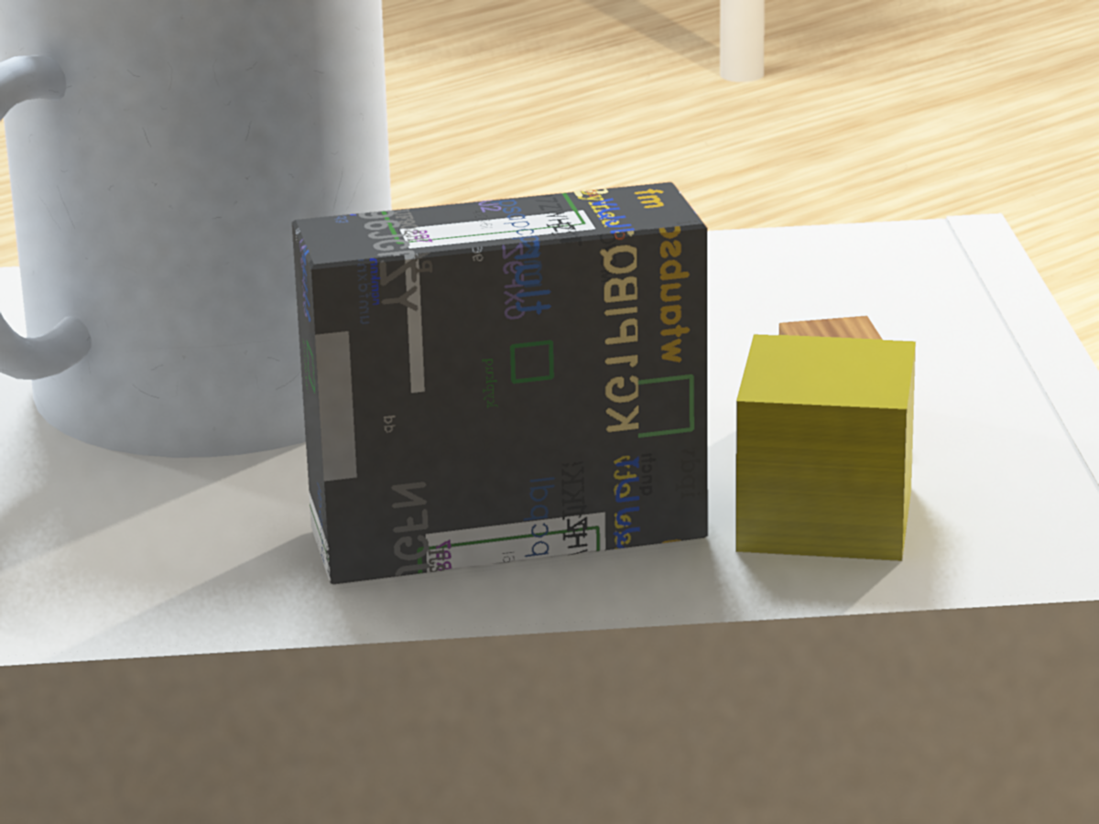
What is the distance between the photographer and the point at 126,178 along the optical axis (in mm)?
676

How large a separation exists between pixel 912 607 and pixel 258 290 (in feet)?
0.564

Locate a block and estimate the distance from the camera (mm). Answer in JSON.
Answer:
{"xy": [824, 447], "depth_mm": 640}

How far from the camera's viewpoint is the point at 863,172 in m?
1.746

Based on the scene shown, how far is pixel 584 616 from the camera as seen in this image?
629 millimetres

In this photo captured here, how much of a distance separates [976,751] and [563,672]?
93 mm

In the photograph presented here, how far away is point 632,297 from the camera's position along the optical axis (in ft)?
2.071

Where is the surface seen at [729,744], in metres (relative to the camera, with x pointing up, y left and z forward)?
(-0.072, -0.039, 0.638)

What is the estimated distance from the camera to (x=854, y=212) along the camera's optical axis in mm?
1687

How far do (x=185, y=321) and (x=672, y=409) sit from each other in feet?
0.401

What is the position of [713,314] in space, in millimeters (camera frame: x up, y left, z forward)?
(26, -43, 776)

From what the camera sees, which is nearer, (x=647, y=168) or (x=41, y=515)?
(x=41, y=515)

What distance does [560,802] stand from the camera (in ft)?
2.102

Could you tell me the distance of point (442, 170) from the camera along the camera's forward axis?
1.766 m

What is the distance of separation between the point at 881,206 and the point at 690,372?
1071mm

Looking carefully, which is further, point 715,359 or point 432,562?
point 715,359

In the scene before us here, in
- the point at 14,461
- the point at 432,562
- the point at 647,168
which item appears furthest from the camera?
the point at 647,168

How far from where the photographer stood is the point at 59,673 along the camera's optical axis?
61.7cm
